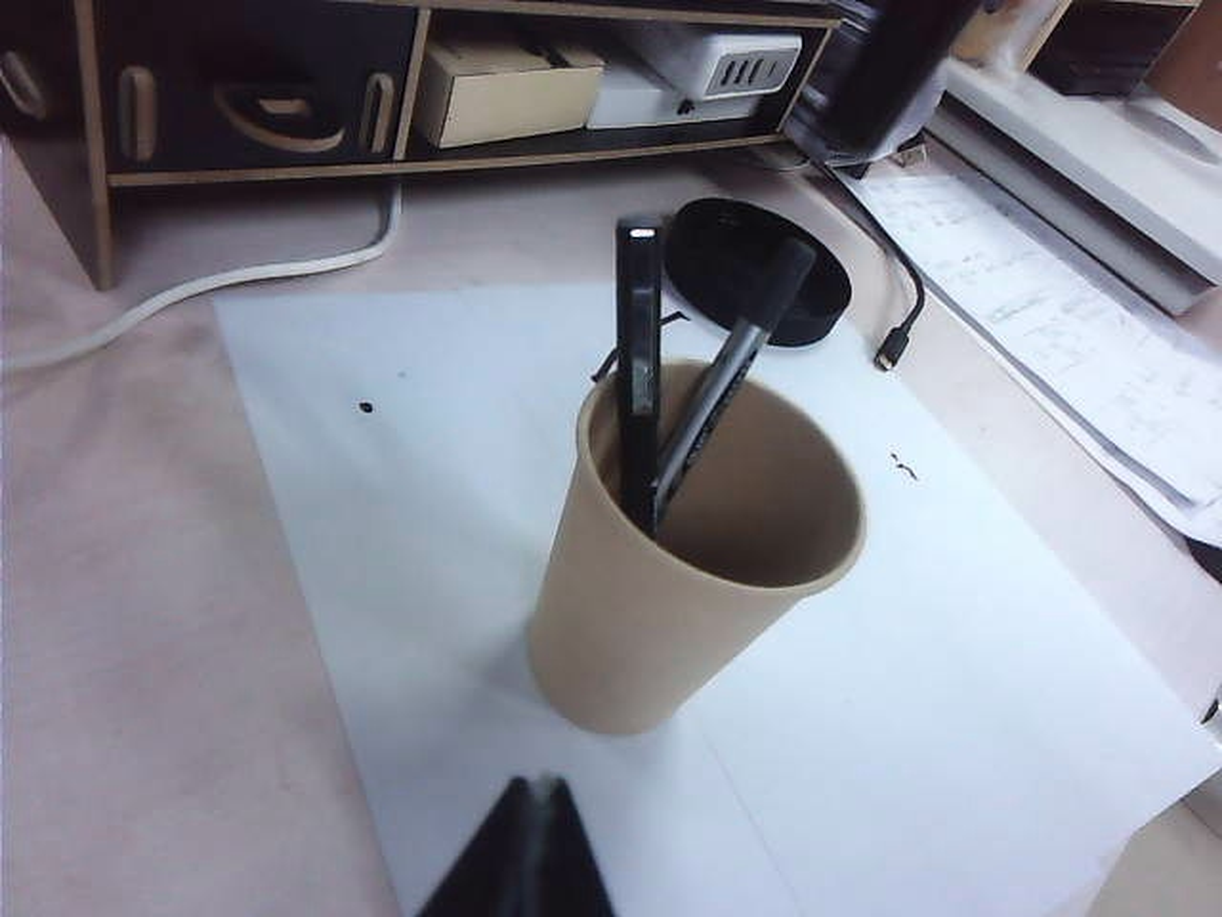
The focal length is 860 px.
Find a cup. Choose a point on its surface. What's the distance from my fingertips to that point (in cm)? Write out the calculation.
Where the fingertips would meet: at (542, 808), depth ≈ 9.5 cm
Cup: at (638, 619), depth ≈ 20.4 cm
Ahead = object depth − fingertip depth = 20.4 − 9.5 = 10.9 cm
Right of the fingertips ≈ 1.2 cm
Down from the fingertips ≈ 0.0 cm
Distance = √(ahead² + right² + down²) = √(10.9² + 1.2² + 0.0²) = 11.0 cm
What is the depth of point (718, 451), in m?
0.248
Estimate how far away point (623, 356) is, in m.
0.205
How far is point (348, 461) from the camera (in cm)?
28.9
